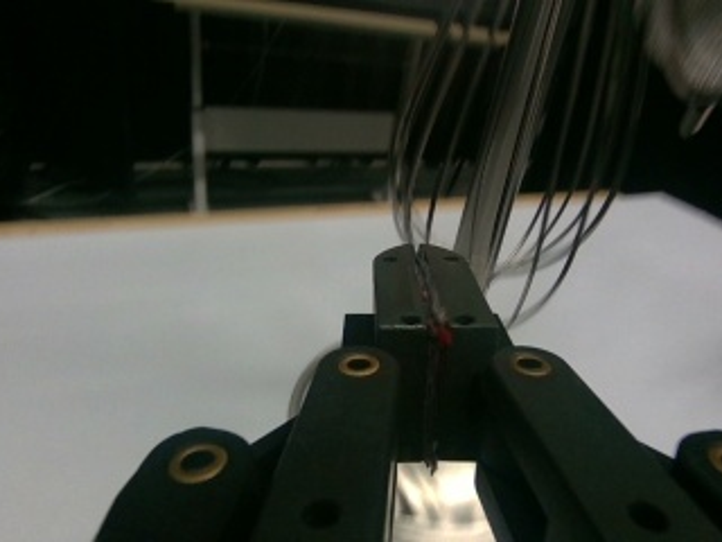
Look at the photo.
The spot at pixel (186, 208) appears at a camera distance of 183 centimeters.
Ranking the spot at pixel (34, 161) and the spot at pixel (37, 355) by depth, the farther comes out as the spot at pixel (34, 161).
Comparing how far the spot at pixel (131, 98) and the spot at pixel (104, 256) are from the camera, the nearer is the spot at pixel (104, 256).
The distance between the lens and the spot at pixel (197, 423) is 25 centimeters.
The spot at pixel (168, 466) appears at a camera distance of 6 centimeters.
